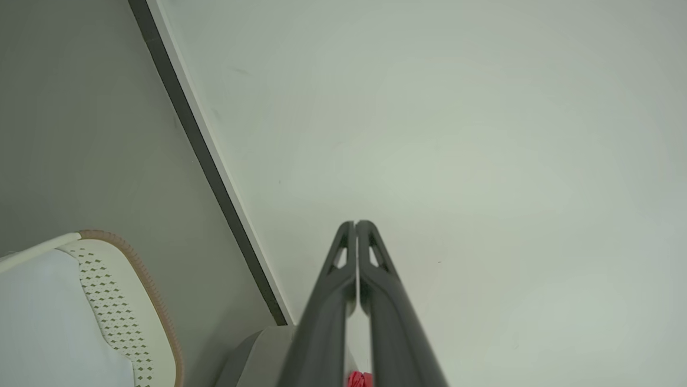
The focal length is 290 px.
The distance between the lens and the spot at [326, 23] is 24.0 inches.
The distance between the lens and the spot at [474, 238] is 31.5 inches.
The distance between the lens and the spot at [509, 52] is 23.2 inches.
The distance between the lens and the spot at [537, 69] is 23.5 inches.
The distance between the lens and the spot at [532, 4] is 21.5 inches.
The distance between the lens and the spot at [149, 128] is 25.2 inches.
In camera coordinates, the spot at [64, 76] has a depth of 18.7 inches.
